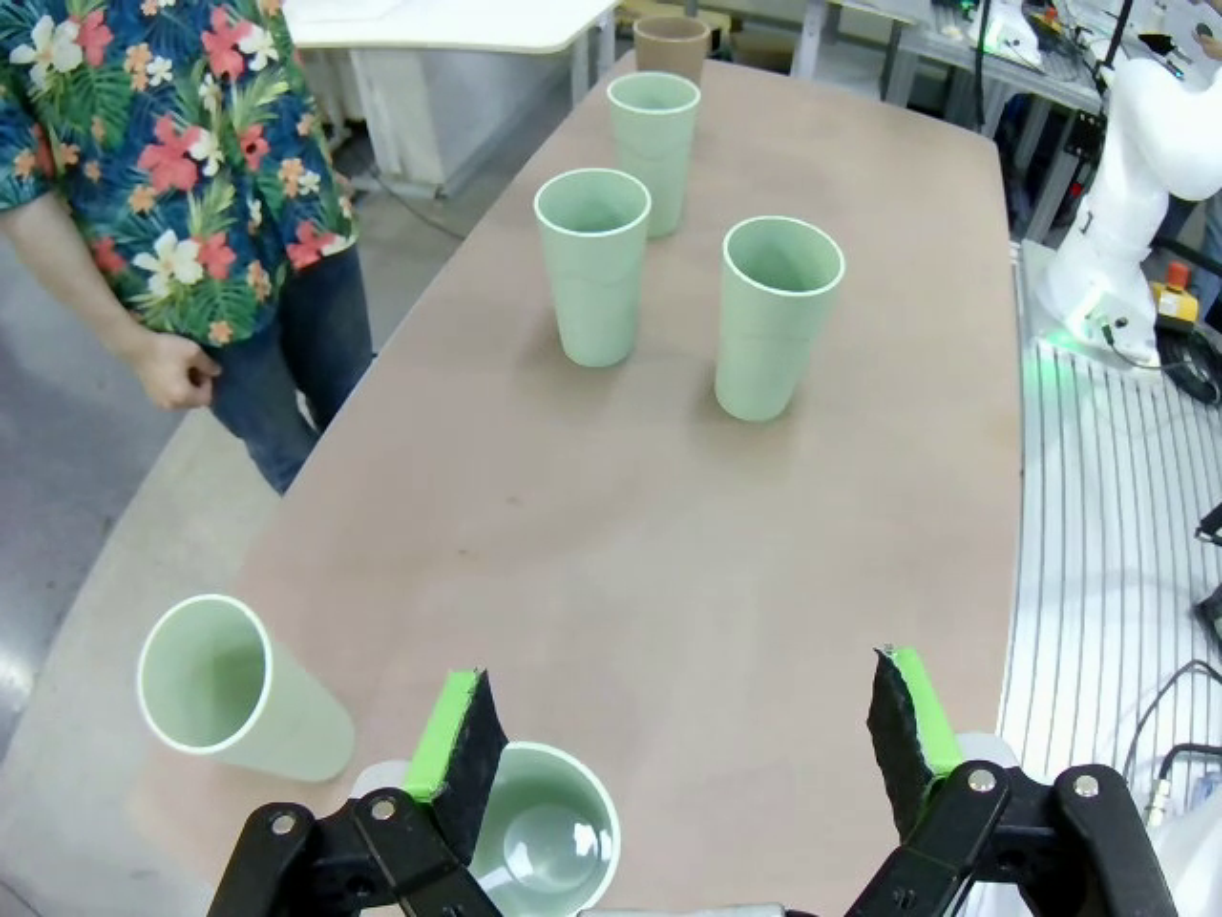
Estimate the distance between the camera and the pale mint-green cup at pixel (783, 266). (in cm)

52.1

Please work out how wide the pale mint-green cup at pixel (783, 266) is. (in cm)

7.4

Depth-wise, the mint green cup at pixel (663, 119) or the brown cup at pixel (673, 42): which comes first?

mint green cup

